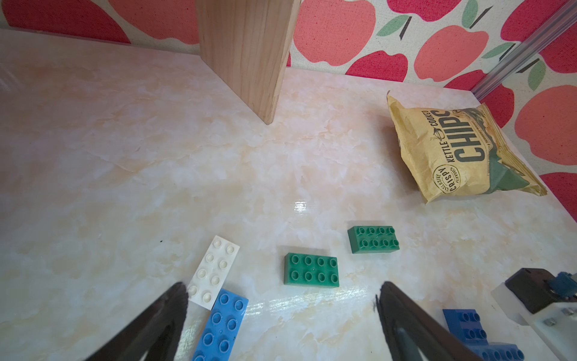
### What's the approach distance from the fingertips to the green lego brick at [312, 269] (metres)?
0.107

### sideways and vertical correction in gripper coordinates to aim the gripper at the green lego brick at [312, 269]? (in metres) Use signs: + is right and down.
[+0.032, +0.114]

